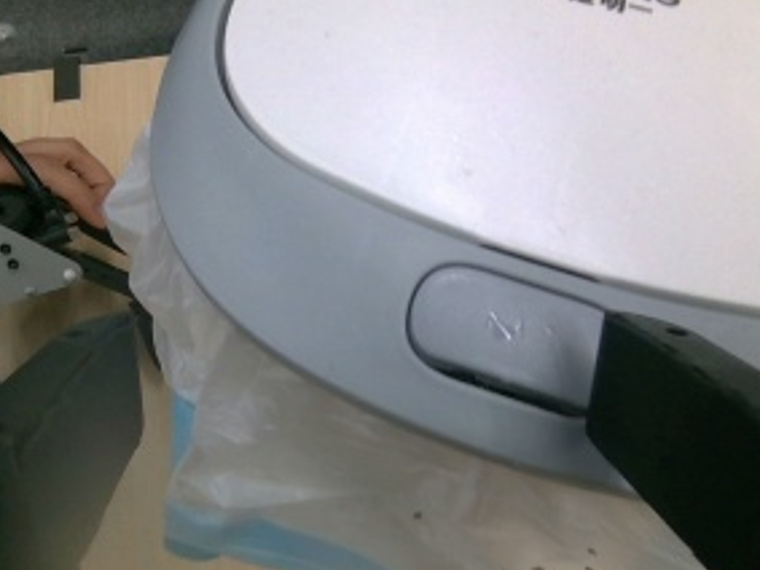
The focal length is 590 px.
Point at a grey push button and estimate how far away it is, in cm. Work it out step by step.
Pixel: (511, 337)
Edges: (489, 386), (523, 284)
Size in the image = sqrt((523 - 489)^2 + (386 - 284)^2) = 108 px
Real size: about 2.0 cm
Distance = focal length * real size / size in the image = 590 * 2.0 / 108 = 10.9 cm
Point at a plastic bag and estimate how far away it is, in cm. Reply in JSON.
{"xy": [337, 469], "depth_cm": 14.1}
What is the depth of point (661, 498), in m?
0.07
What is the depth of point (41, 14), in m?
1.39
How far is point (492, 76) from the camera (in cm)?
13.0
